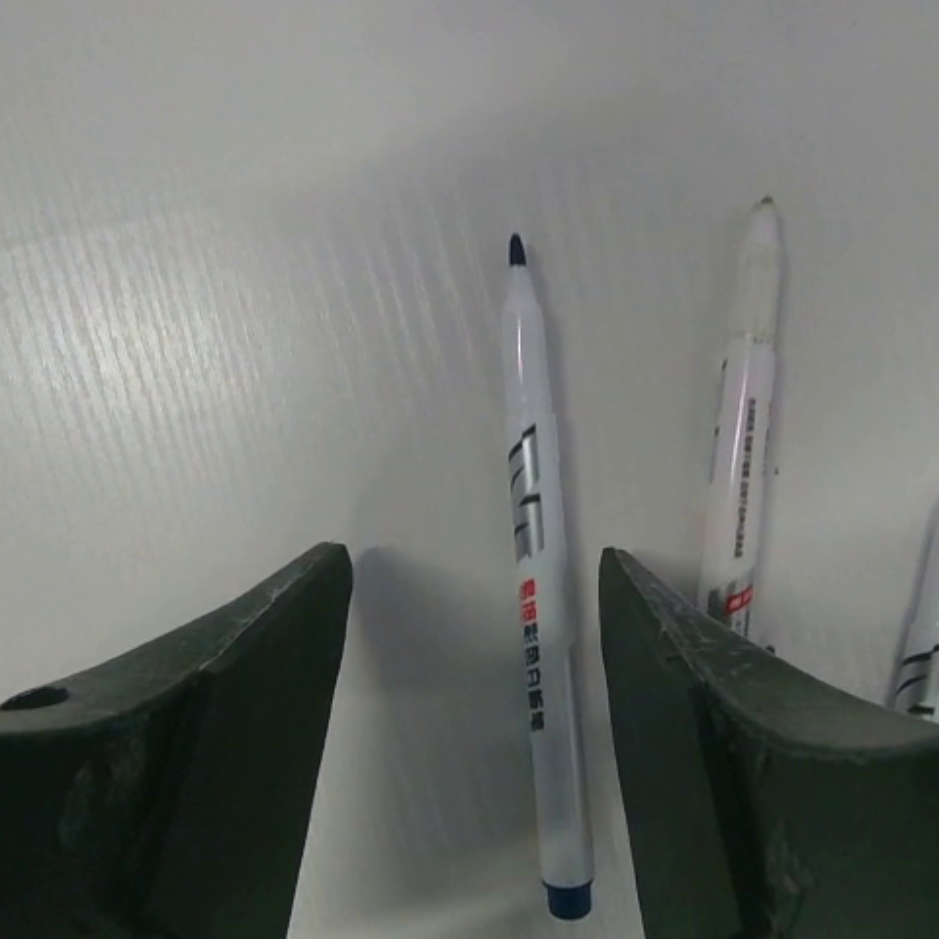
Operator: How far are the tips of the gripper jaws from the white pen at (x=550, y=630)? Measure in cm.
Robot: 1.5 cm
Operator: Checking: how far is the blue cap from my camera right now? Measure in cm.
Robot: 15.1 cm
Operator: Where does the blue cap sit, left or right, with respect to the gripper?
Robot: right
